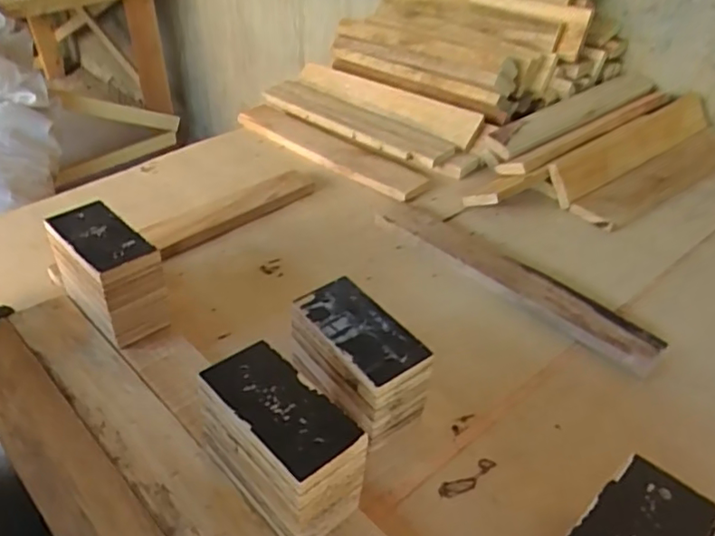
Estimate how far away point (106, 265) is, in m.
0.551
